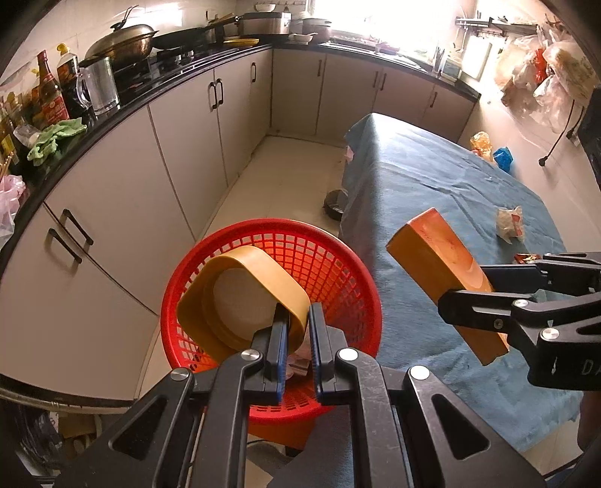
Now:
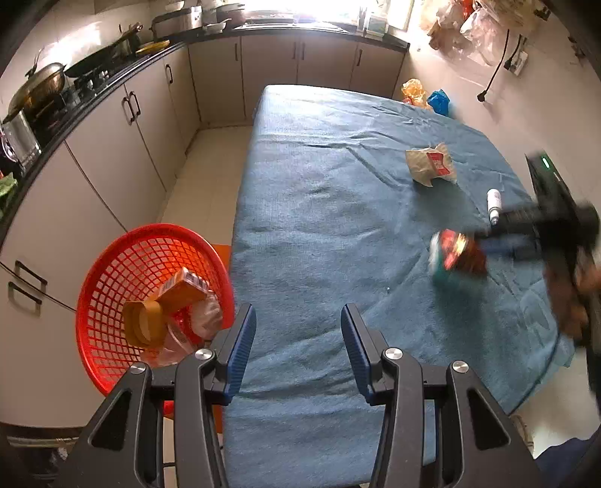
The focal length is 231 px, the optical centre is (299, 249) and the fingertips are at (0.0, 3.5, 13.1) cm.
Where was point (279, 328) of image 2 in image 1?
[413, 343]
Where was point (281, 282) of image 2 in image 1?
[416, 303]
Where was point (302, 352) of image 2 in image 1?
[429, 366]
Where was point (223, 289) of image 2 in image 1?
[373, 301]
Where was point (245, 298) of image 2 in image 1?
[389, 313]
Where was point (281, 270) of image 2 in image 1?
[416, 292]
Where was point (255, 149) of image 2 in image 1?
[380, 175]
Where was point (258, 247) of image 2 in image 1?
[399, 268]
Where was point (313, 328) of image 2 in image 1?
[437, 347]
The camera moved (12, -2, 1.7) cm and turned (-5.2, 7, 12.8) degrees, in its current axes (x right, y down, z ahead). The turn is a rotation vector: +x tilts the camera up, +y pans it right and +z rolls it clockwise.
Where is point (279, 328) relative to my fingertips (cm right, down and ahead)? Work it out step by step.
Match in image 1: (413, 343)
Lens distortion: too large to triangulate
Depth ~ 19.4 cm
Right of the camera ~ -1.8 cm
Down from the camera ~ 6.9 cm
From the fingertips = (right, down, depth) - fingertips = (-1.8, 6.9, 19.4) - (0.0, 3.5, 13.1) = (-1.8, 3.4, 6.3) cm
Would the fingertips close on that exact spot? no
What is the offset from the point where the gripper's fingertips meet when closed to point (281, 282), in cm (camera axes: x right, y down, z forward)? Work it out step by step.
Match in image 1: (416, 303)
Lens distortion: too large to triangulate
Depth ~ 21.5 cm
Right of the camera = (x - centre x) * depth / focal length = (281 - 299) * 21.5 / 231 = -1.7 cm
Down from the camera = (y - centre y) * depth / focal length = (282 - 249) * 21.5 / 231 = 3.1 cm
From the fingertips = (right, down, depth) - fingertips = (-1.7, 3.1, 21.5) - (0.0, 3.5, 13.1) = (-1.7, -0.4, 8.4) cm
Would the fingertips close on that exact spot? no
